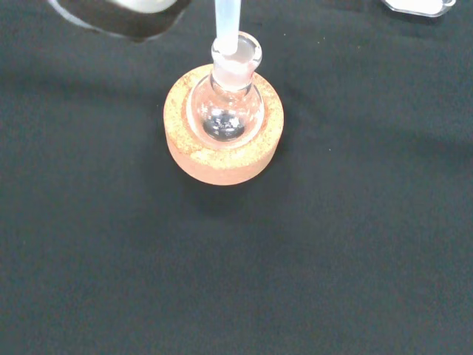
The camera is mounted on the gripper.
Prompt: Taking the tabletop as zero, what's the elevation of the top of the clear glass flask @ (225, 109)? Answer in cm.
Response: roughly 8.9 centimeters

